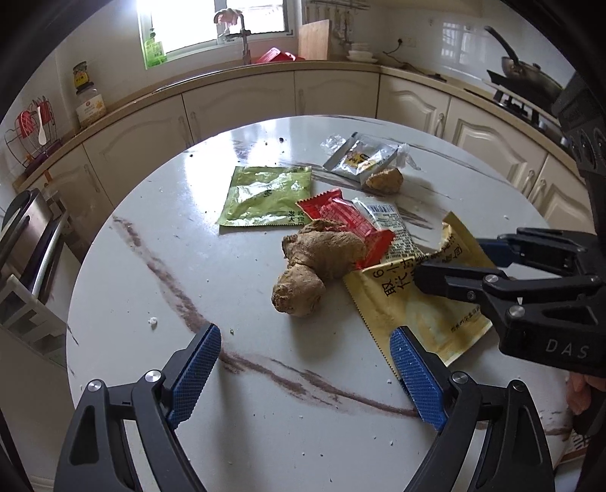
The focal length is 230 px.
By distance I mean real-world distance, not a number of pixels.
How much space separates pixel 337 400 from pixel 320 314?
1.96 inches

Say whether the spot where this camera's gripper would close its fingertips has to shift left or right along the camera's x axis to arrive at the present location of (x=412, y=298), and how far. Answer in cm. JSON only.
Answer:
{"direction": "right", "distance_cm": 6.3}

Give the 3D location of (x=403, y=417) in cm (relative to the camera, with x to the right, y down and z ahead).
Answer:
(4.8, 7.7, 9.6)

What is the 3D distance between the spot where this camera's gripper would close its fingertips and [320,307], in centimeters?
1.5

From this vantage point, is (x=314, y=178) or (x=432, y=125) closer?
(x=314, y=178)

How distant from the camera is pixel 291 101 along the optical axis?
2.517 ft

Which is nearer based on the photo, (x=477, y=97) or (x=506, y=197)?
(x=506, y=197)

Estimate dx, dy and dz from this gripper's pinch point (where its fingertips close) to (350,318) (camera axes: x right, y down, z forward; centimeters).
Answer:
(2.4, -0.5, 0.2)

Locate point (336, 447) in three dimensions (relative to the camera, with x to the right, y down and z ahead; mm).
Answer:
(14, 87, 90)

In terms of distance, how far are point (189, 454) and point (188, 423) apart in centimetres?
1.8

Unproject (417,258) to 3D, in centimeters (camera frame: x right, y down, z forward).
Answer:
(6.5, -0.4, 13.1)

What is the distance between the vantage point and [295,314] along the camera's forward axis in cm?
12.8

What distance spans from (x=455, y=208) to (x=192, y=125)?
853mm

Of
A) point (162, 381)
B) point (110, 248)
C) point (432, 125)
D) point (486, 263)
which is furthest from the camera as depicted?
point (432, 125)

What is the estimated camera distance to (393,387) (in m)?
0.107

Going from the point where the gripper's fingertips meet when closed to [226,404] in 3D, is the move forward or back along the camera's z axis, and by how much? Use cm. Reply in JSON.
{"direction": "back", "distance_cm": 2.7}

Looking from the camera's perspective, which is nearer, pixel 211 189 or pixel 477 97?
pixel 211 189

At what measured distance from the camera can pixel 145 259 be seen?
0.166m

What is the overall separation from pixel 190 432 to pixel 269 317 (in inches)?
3.22

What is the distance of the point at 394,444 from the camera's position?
88 millimetres

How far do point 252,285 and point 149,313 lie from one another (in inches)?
3.03

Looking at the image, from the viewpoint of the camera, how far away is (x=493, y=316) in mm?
69

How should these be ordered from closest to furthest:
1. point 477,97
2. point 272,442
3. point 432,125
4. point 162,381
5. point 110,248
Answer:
1. point 162,381
2. point 272,442
3. point 110,248
4. point 477,97
5. point 432,125

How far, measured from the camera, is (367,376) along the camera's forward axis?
0.368 feet

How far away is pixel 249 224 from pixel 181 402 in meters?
0.143

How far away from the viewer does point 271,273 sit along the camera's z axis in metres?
0.154

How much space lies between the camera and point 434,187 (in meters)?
0.221
